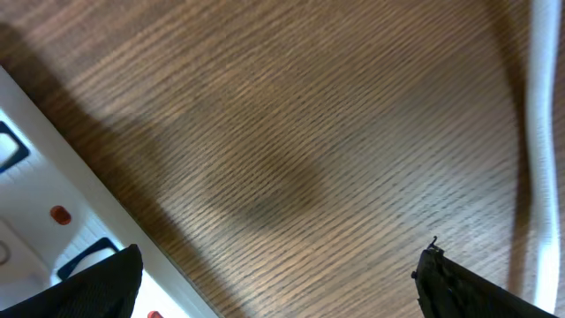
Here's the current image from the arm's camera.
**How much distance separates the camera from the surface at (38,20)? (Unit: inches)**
approximately 4 in

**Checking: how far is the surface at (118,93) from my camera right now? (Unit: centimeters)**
approximately 12 cm

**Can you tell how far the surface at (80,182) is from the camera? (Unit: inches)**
approximately 4 in

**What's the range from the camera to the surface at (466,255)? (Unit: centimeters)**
approximately 14 cm

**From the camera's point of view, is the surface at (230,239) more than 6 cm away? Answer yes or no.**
yes

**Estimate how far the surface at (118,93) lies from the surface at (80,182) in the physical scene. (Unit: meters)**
approximately 0.04 m

